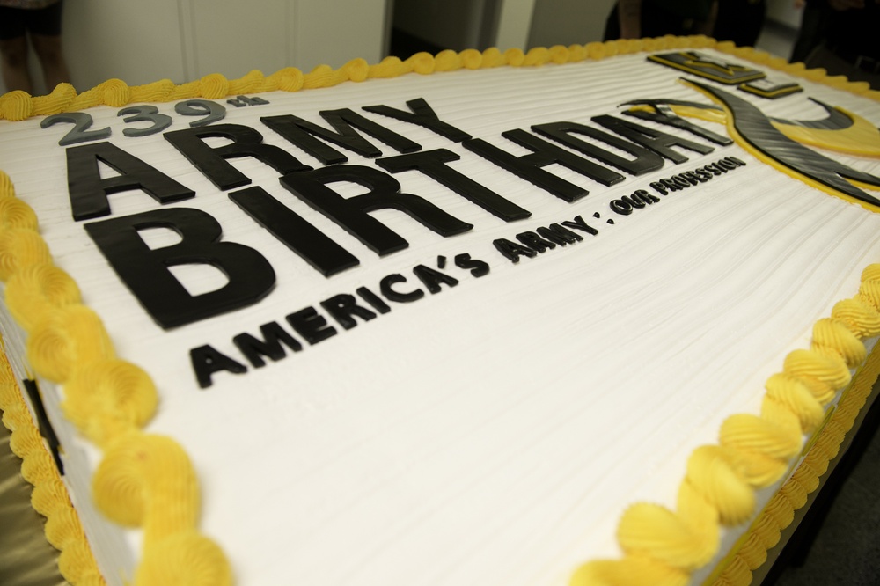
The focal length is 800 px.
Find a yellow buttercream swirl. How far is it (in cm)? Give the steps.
Pixel: (109, 399)
Opposite edges: (63, 408), (155, 390)
Span in the image = √((155 − 63)² + (408 − 390)²) = 94 px
True span ≈ 3.8 cm
Depth = focal length × true span / span in the image = 800 × 3.8 / 94 = 32.3 cm
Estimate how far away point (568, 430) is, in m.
0.358
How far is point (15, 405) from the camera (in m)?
0.457
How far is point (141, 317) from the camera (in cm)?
36.7
